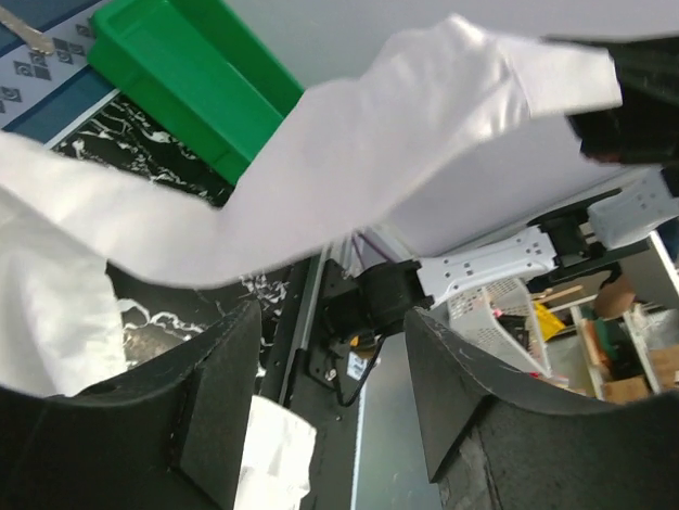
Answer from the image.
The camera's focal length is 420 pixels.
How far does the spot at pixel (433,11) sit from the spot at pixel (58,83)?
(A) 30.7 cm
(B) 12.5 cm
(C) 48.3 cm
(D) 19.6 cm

(C) 48.3 cm

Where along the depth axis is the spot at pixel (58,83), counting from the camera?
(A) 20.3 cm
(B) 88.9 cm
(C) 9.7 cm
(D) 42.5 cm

(D) 42.5 cm

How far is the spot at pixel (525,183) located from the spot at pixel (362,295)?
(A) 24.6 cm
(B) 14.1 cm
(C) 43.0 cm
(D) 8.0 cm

(C) 43.0 cm

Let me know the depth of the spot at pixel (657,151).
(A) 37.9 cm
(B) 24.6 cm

(B) 24.6 cm

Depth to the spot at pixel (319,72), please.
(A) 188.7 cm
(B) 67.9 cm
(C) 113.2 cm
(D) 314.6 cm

(B) 67.9 cm

